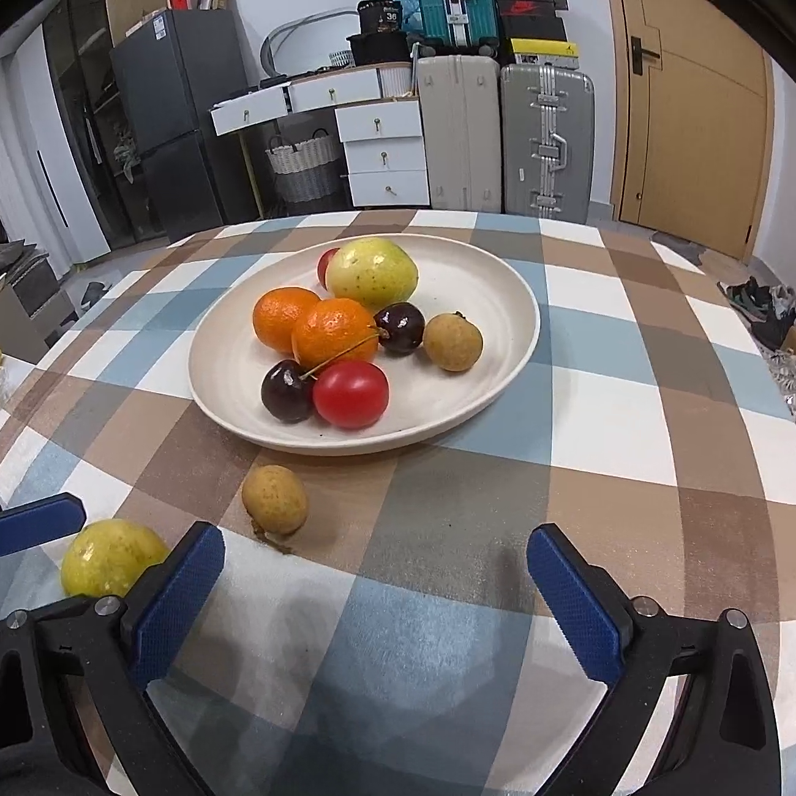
Input: Edge to edge, how wide is the red tomato near (351, 390)?
Output: 3.4 cm.
Input: Depth to the dark purple fruit near (399, 321), please.
Output: 19.8 cm.
